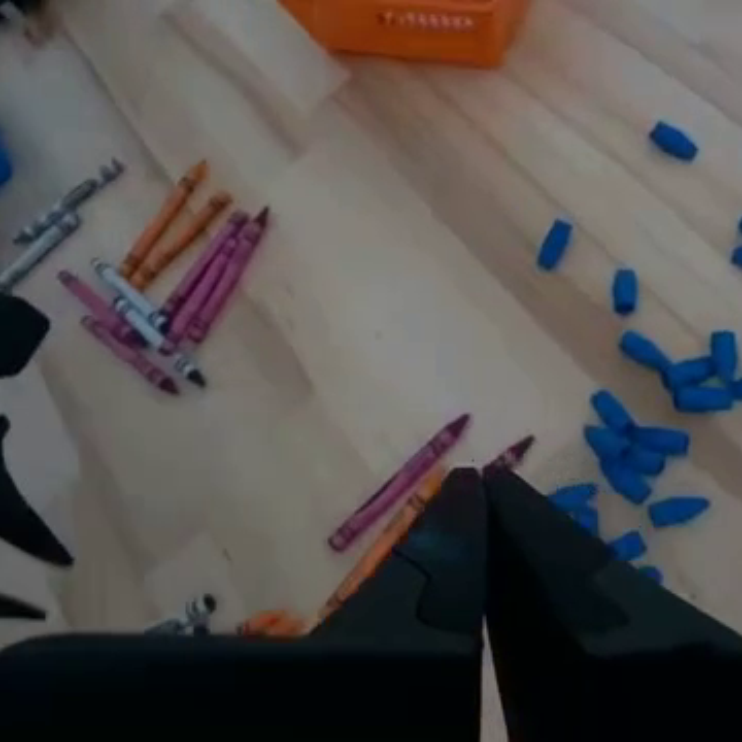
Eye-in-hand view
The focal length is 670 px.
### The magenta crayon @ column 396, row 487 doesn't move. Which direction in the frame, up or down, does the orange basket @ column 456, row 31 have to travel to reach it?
Down.

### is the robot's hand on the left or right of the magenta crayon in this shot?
Right.

